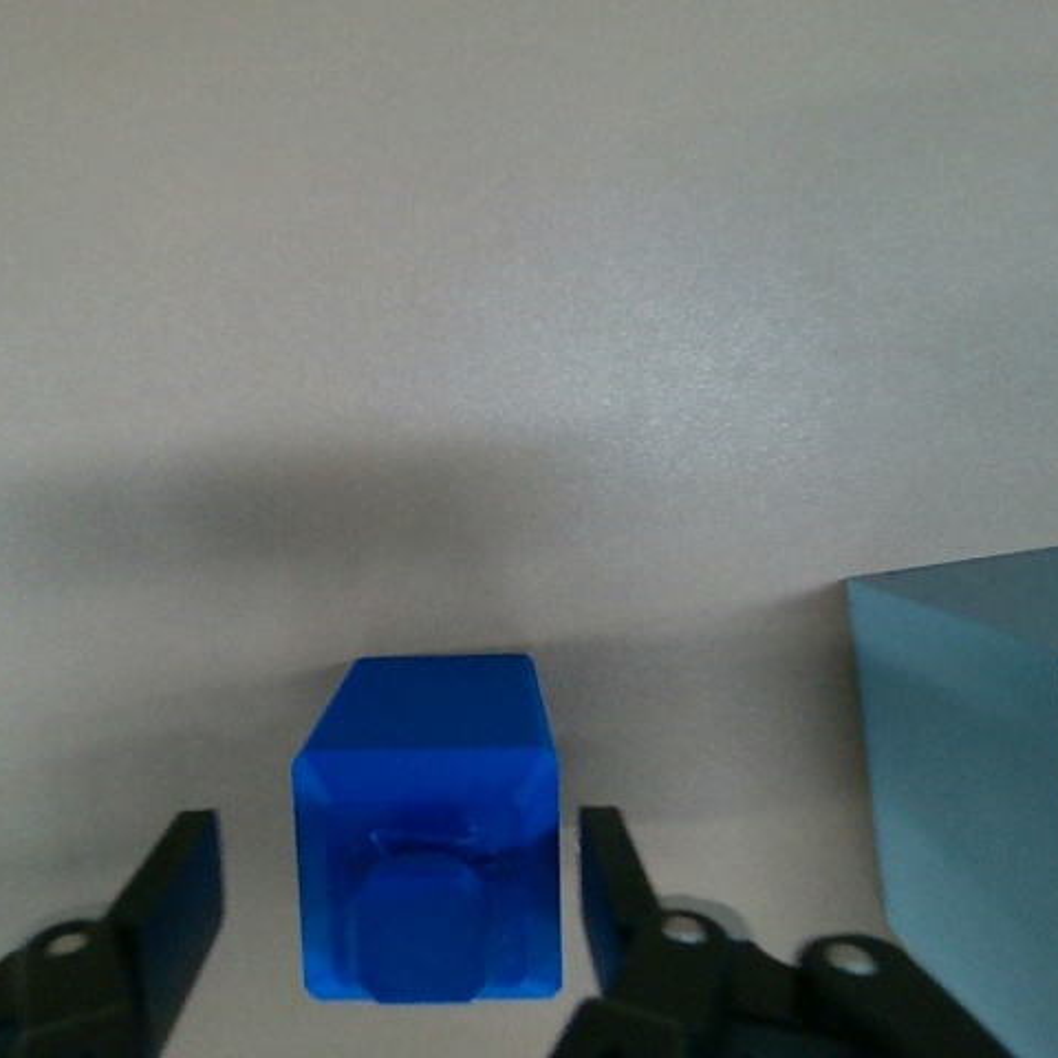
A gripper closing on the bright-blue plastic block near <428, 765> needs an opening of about four centimetres.
